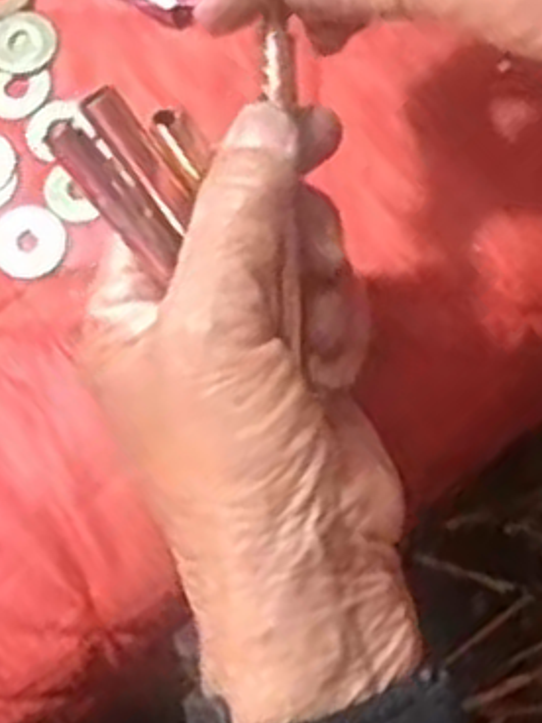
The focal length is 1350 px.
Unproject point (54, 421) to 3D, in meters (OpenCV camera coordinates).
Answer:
(-0.062, 0.017, 0.393)

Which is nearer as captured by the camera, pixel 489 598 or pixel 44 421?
pixel 44 421

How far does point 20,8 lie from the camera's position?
435 mm

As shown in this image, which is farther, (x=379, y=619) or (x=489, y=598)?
(x=489, y=598)

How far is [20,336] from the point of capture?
0.406 m

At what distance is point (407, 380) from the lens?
402 millimetres

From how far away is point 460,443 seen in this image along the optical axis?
1.362 feet

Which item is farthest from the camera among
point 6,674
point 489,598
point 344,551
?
point 489,598

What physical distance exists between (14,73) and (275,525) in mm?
199

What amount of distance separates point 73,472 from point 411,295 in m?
0.110

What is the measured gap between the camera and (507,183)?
40.4 centimetres

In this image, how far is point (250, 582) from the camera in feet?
1.005

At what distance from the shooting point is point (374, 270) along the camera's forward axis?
15.65 inches

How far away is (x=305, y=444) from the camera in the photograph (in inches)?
12.17

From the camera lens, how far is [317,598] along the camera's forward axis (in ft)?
1.014

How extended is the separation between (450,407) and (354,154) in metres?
0.083

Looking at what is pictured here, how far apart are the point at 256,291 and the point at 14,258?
0.131 m

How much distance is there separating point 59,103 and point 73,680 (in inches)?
6.93

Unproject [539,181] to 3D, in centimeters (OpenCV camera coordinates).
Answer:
(8.2, -5.5, 40.5)

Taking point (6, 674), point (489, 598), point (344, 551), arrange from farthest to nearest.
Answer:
1. point (489, 598)
2. point (6, 674)
3. point (344, 551)

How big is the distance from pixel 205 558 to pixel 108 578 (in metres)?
0.083

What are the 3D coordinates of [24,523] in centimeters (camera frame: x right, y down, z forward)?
(-6.9, 4.5, 38.6)

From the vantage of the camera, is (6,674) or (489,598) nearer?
(6,674)
